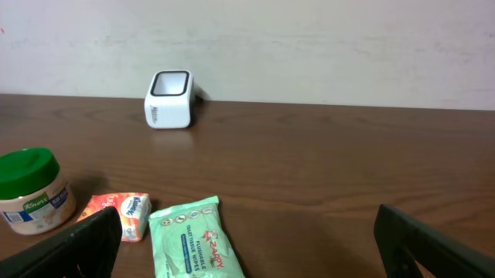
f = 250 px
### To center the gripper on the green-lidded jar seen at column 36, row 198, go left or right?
Left

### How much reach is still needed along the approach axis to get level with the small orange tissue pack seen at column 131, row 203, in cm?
15.7 centimetres

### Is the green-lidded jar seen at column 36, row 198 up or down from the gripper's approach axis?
Down

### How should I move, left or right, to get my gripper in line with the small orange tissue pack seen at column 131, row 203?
Left

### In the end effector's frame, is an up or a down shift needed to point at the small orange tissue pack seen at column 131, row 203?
Down

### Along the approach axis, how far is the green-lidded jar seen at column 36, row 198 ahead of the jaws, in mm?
145 millimetres

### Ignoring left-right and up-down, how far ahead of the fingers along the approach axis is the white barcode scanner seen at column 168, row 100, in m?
0.391 metres

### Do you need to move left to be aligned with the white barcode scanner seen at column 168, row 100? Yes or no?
Yes

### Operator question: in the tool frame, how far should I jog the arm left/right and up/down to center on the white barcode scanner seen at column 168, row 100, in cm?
Left 14.8 centimetres and down 6.1 centimetres

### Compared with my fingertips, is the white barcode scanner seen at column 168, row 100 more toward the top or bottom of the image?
Top

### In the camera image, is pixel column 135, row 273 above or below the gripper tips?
Below

